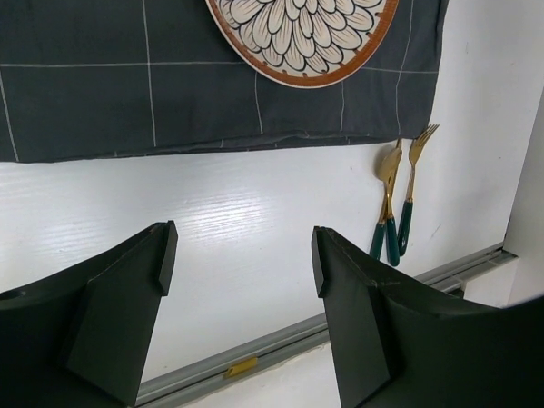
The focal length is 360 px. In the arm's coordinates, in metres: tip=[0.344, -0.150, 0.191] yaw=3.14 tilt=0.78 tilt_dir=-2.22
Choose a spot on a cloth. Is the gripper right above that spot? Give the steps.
Cloth: pixel (95, 64)
Spot straight below the gripper: (141, 160)
Gap right in the image: about -0.028 m
Gap up in the image: about 0.074 m
Image right, in the arm's axes = (cos(yaw), sin(yaw)) = (cos(3.14), sin(3.14)) = (-1.000, 0.002)
Image up, in the arm's axes = (-sin(yaw), cos(yaw)) = (-0.002, -1.000)
Move = gap right * image right + gap up * image up = -0.028 * (-1.000, 0.002) + 0.074 * (-0.002, -1.000) = (0.028, -0.074) m
Target = tip + move = (0.344, -0.150) + (0.028, -0.074) = (0.372, -0.224) m
Length of the move = sqrt(0.028^2 + (-0.074)^2) = 0.079 m
Lined up (within 0.02 m)? 0.079 >= 0.02, so no
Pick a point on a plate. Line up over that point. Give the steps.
Plate: pixel (305, 28)
Spot straight below the gripper: (141, 160)
Gap right in the image: about 0.153 m
Gap up in the image: about 0.111 m
Image right, in the arm's axes = (cos(yaw), sin(yaw)) = (cos(3.14), sin(3.14)) = (-1.000, 0.002)
Image up, in the arm's axes = (-sin(yaw), cos(yaw)) = (-0.002, -1.000)
Move = gap right * image right + gap up * image up = 0.153 * (-1.000, 0.002) + 0.111 * (-0.002, -1.000) = (-0.153, -0.111) m
Target = tip + move = (0.344, -0.150) + (-0.153, -0.111) = (0.191, -0.261) m
Length of the move = sqrt((-0.153)^2 + (-0.111)^2) = 0.189 m
Lined up to begin with (within 0.02 m)? 0.189 >= 0.02, so no
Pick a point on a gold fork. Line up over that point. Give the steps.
Gold fork: pixel (418, 144)
Spot straight below the gripper: (141, 160)
Gap right in the image: about 0.351 m
Gap up in the image: about -0.009 m (measured parallel to the ground, though from here the point appears above the landing spot)
Image right, in the arm's axes = (cos(yaw), sin(yaw)) = (cos(3.14), sin(3.14)) = (-1.000, 0.002)
Image up, in the arm's axes = (-sin(yaw), cos(yaw)) = (-0.002, -1.000)
Move = gap right * image right + gap up * image up = 0.351 * (-1.000, 0.002) + (-0.009) * (-0.002, -1.000) = (-0.351, 0.010) m
Target = tip + move = (0.344, -0.150) + (-0.351, 0.010) = (-0.007, -0.140) m
Length of the move = sqrt((-0.351)^2 + 0.010^2) = 0.351 m
Lined up to begin with (within 0.02 m)? 0.351 >= 0.02, so no
